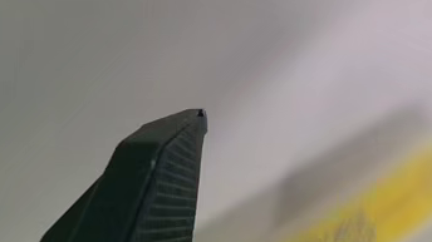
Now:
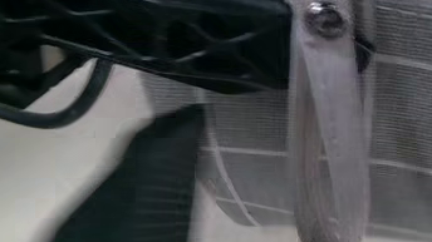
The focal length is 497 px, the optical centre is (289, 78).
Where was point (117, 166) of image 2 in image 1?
on the gripper
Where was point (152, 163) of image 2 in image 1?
on the gripper
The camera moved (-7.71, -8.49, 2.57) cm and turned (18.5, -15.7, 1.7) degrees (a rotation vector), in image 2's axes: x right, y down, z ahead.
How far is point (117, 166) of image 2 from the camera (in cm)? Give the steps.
Same point in image 1: it moves with the camera, so can't triangulate
Depth ~ 7.7 cm
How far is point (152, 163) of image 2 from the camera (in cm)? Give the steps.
Same point in image 1: it moves with the camera, so can't triangulate
Depth ~ 7.8 cm
